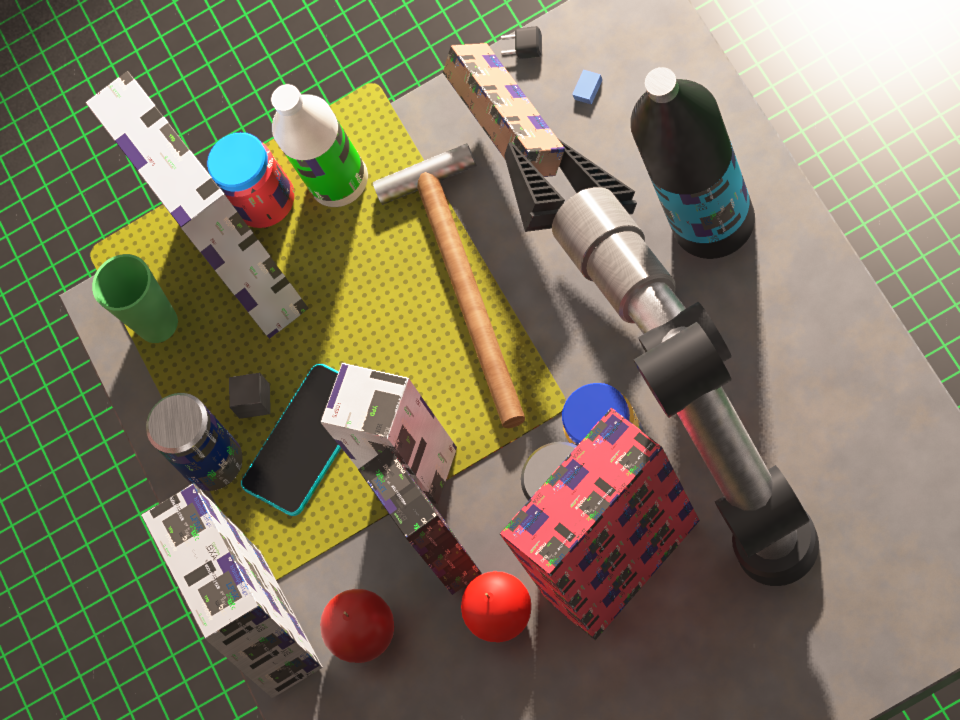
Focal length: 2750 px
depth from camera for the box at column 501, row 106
roughly 2.86m
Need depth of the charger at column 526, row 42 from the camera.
roughly 2.99m
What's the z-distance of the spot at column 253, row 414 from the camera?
roughly 2.91m
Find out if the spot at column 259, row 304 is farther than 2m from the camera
yes
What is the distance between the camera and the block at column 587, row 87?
roughly 2.97m
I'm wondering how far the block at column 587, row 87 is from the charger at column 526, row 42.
roughly 0.09m
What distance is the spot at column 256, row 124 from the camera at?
roughly 3.80m
